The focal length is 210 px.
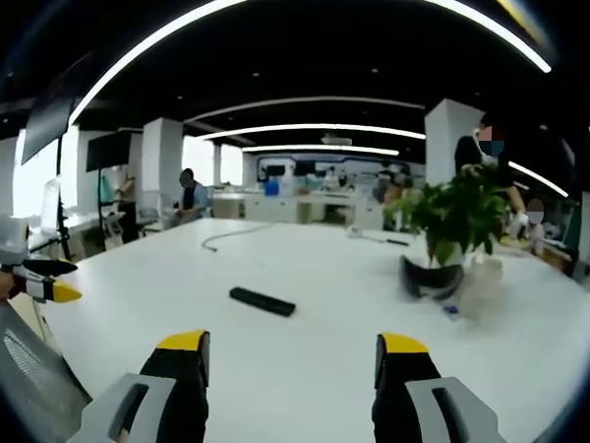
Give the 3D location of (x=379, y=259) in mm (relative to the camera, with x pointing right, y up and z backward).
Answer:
(291, -128, -672)

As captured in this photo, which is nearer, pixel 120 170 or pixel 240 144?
pixel 120 170

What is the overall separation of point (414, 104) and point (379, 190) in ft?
5.26

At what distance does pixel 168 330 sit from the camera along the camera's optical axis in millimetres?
284

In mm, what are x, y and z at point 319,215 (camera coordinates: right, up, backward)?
(468, 124, -4046)

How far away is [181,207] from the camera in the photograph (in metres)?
2.51

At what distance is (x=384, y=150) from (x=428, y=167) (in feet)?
6.05

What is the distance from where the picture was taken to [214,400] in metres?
0.17

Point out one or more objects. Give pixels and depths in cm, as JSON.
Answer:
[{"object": "remote control", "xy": [263, 301], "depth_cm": 39.8}, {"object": "counter", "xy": [298, 277], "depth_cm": 54.0}]

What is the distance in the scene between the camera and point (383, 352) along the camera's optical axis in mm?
80

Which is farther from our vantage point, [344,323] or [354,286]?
[354,286]

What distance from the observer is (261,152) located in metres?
4.82

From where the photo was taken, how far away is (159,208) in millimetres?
2775

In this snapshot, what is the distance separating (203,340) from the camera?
0.282 ft

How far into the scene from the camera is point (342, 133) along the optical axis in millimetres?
4553

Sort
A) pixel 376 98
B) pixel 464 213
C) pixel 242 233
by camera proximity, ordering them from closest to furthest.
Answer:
pixel 464 213, pixel 242 233, pixel 376 98

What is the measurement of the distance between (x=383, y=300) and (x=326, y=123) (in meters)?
4.35

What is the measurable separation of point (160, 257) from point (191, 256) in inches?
4.55
